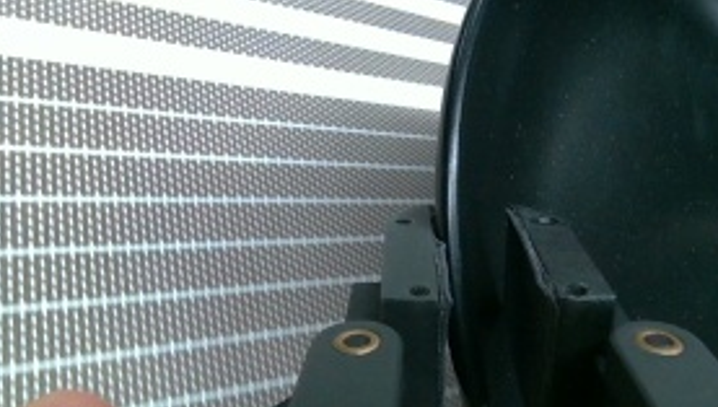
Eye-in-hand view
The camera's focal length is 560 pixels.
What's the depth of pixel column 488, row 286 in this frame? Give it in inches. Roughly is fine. 4 inches.
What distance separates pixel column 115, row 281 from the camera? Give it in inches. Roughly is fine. 6 inches.
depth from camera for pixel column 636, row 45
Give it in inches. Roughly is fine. 7 inches.
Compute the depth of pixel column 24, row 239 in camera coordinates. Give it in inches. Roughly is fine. 5 inches.
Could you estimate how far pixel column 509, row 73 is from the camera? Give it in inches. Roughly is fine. 6 inches.
